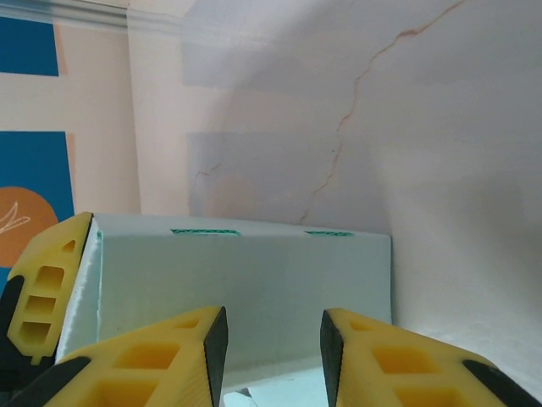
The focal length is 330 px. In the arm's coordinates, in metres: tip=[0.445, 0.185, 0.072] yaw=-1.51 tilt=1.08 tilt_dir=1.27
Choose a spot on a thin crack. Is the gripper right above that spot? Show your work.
Thin crack: at (409, 33)
Spot straight below the gripper: (410, 283)
Error right in the image ≈ -0.006 m
Error up in the image ≈ 0.089 m
Image right, in the arm's axes = (cos(yaw), sin(yaw)) = (cos(-1.51), sin(-1.51)) = (0.061, -0.998)
Image up, in the arm's axes = (-sin(yaw), cos(yaw)) = (0.998, 0.061)
Move = error right × image right + error up × image up = -0.006 × (0.061, -0.998) + 0.089 × (0.998, 0.061) = (0.088, 0.011) m
New position = tip + move = (0.445, 0.185) + (0.088, 0.011) = (0.533, 0.196) m
Distance to move = √(0.088² + 0.011²) = 0.089 m
Lined up (within 0.02 m)? 0.089 ≥ 0.02, so no
